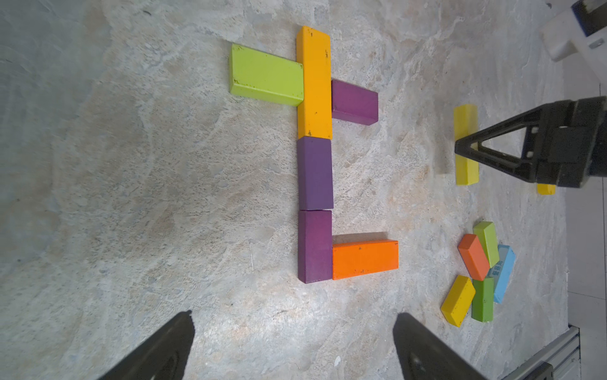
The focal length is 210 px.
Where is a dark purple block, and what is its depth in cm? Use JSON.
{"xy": [355, 102], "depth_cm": 20.6}
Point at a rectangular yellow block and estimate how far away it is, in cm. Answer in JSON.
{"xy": [313, 42], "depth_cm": 18.6}
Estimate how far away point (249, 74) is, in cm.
16.0
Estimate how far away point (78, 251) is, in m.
0.127
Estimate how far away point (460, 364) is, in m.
0.061
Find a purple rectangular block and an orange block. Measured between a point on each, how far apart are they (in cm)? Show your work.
Purple rectangular block: at (315, 169), depth ≈ 18.6 cm
Orange block: at (361, 257), depth ≈ 20.6 cm
Offset in the image plane ≈ 9.1 cm
Depth offset = 20.6 - 18.6 = 2.0 cm
Total distance = √(offset in the image plane² + depth offset²) = √(9.1² + 2.0²) = 9.3 cm
